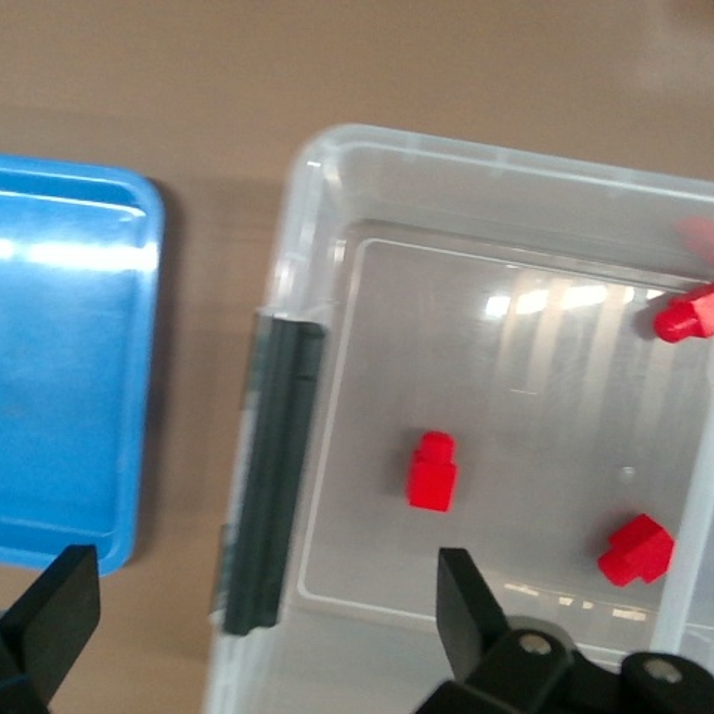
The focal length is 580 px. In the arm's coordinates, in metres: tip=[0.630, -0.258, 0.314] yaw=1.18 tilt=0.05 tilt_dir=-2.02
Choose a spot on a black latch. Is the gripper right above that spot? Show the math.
Black latch: pixel (271, 476)
Where the gripper would land: (299, 456)
Gap right in the image ≈ -0.015 m
Gap up in the image ≈ -0.011 m
Image right, in the arm's axes = (cos(yaw), sin(yaw)) = (cos(1.18), sin(1.18)) = (0.381, 0.925)
Image up, in the arm's axes = (-sin(yaw), cos(yaw)) = (-0.925, 0.381)
Move = gap right · image right + gap up · image up = -0.015 · (0.381, 0.925) + (-0.011) · (-0.925, 0.381) = (0.004, -0.018) m
New position = tip + move = (0.630, -0.258) + (0.004, -0.018) = (0.634, -0.276) m
Length of the move = √(0.004² + (-0.018)²) = 0.018 m
Lined up (within 0.02 m)? 0.018 < 0.02, so yes
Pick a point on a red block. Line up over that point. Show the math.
Red block: pixel (432, 470)
Where the gripper would land: (299, 456)
Gap right in the image ≈ 0.091 m
Gap up in the image ≈ -0.043 m
Image right, in the arm's axes = (cos(yaw), sin(yaw)) = (cos(1.18), sin(1.18)) = (0.381, 0.925)
Image up, in the arm's axes = (-sin(yaw), cos(yaw)) = (-0.925, 0.381)
Move = gap right · image right + gap up · image up = 0.091 · (0.381, 0.925) + (-0.043) · (-0.925, 0.381) = (0.074, 0.068) m
New position = tip + move = (0.630, -0.258) + (0.074, 0.068) = (0.704, -0.190) m
Length of the move = √(0.074² + 0.068²) = 0.100 m
Lined up before moving (within 0.02 m)? 0.100 ≥ 0.02, so no
